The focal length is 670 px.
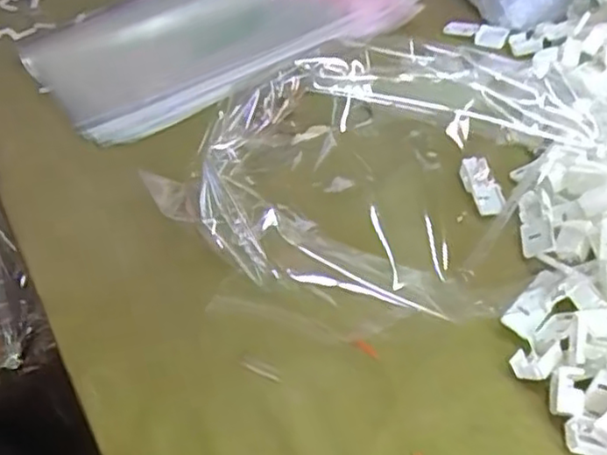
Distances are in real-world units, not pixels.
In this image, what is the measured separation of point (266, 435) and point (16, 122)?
13.71 inches

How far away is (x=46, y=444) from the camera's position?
1.00 m

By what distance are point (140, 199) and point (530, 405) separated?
29.9cm

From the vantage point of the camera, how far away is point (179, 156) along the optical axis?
1.830 feet

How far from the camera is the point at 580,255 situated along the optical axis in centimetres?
46.2

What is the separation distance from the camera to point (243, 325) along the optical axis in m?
0.41

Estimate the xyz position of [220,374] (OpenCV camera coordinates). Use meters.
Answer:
(-0.052, 0.089, 0.393)

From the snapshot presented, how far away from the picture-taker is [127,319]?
1.371 feet

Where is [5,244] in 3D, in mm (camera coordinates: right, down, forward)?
(-239, 14, 504)

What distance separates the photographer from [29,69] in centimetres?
62.4

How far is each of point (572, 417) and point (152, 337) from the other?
0.24m

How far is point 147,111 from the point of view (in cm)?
56.2

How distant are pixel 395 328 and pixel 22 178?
0.31m

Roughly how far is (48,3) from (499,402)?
62.3 centimetres

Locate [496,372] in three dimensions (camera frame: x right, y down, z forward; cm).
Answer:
(10.9, 8.7, 40.8)

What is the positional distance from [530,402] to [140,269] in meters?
0.26

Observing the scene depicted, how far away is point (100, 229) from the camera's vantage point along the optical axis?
0.48 metres

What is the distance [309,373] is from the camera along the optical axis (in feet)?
1.31
